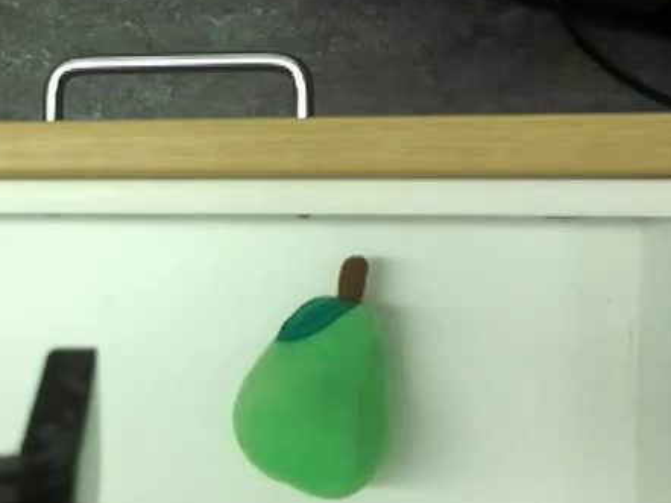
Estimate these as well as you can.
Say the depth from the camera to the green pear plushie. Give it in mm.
396 mm
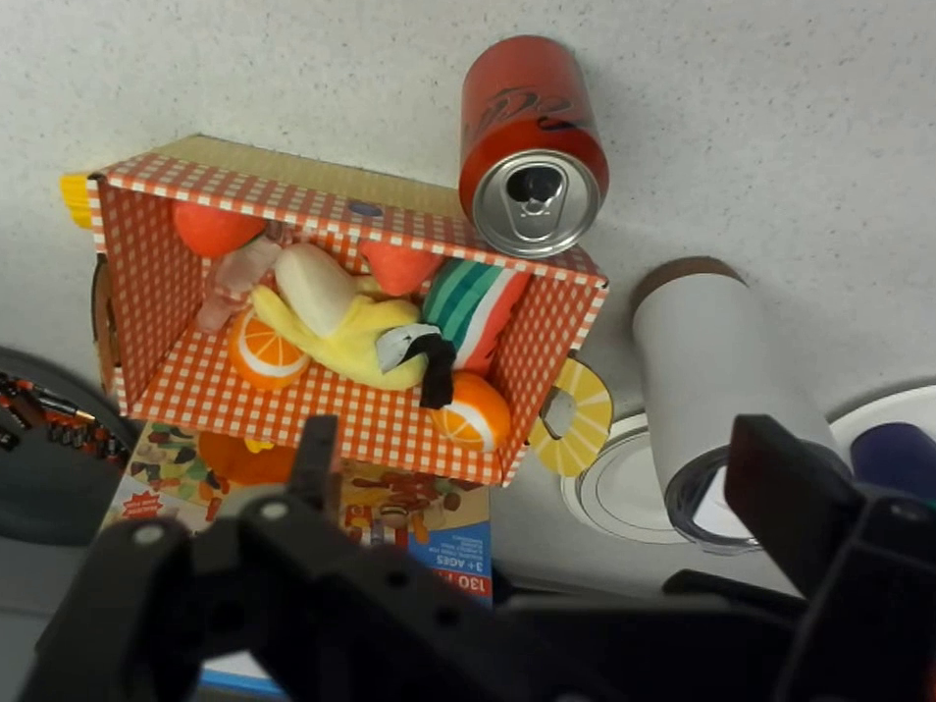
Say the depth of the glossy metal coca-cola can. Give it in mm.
289 mm
